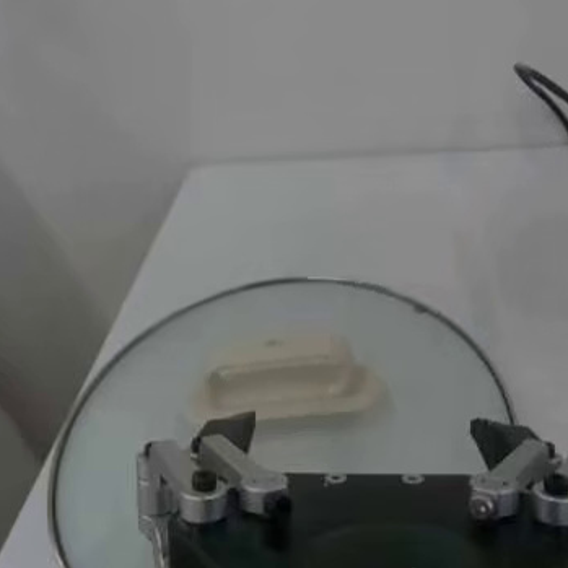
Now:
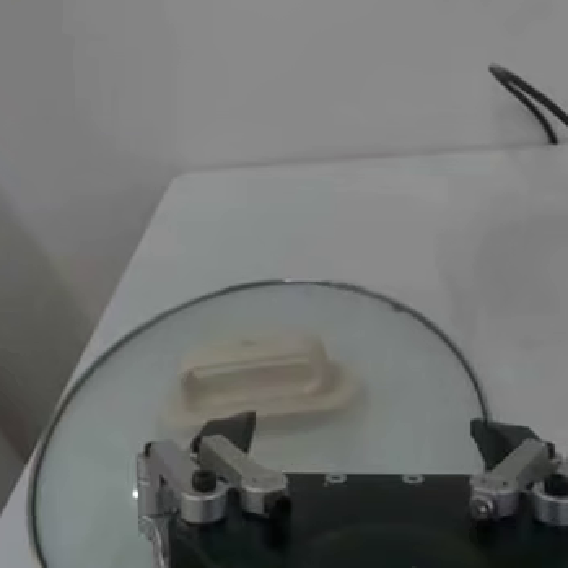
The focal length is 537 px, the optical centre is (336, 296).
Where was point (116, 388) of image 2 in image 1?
[136, 385]
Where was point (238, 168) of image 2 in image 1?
[256, 164]
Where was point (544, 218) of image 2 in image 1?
[567, 221]
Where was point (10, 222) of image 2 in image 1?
[26, 214]
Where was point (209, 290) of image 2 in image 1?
[228, 287]
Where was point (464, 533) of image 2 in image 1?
on the gripper
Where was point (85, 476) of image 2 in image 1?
[106, 474]
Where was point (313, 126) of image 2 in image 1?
[333, 123]
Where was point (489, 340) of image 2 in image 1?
[513, 344]
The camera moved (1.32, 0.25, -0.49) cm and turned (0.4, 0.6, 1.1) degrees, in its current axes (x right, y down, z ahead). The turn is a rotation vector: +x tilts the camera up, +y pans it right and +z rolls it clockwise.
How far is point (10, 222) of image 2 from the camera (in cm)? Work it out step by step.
Match in image 1: (26, 214)
Lens distortion: small
Corrected for the turn = (26, 214) rotated by (-0.4, -0.6, -1.1) degrees = (17, 223)
Disparity in x = 17 - 10 = 7 px, too small to triangulate
Estimated depth ≈ 65.3 cm
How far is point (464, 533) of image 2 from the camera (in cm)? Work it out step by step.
Match in image 1: it moves with the camera, so can't triangulate
Estimated depth ≈ 14.0 cm
